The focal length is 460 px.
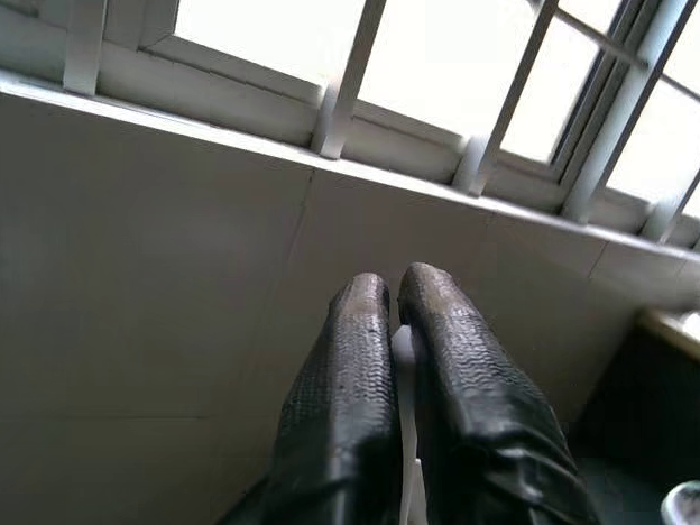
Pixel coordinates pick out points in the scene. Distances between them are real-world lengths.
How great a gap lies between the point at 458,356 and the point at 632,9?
2.356 ft

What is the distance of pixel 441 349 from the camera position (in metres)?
0.068

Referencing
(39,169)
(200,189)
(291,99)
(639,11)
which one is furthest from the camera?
(639,11)

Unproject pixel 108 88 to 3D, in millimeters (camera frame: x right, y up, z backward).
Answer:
(-184, 133, -346)

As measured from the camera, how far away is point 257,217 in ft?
1.185

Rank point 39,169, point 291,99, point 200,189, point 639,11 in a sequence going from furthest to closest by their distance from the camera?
point 639,11 > point 291,99 > point 200,189 > point 39,169

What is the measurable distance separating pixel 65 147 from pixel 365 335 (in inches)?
11.58

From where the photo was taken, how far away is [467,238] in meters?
0.469

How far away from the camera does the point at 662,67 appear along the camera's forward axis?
1.976ft

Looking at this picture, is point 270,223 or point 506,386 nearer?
point 506,386

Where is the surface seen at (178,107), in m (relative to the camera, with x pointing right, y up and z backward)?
(-0.142, 0.129, -0.378)

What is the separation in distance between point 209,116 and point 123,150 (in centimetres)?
10.9

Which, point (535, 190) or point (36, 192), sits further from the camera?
point (535, 190)

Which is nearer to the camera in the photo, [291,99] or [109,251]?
[109,251]

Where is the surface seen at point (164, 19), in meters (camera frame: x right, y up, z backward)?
(-0.142, 0.186, -0.348)

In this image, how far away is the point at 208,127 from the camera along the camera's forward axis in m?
0.370

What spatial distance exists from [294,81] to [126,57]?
139mm

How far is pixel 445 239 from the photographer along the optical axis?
18.01 inches

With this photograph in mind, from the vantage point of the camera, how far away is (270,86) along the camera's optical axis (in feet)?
1.339

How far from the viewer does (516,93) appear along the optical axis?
49.5cm

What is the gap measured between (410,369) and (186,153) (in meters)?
0.284

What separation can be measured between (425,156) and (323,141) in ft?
0.476

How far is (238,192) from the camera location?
0.346m
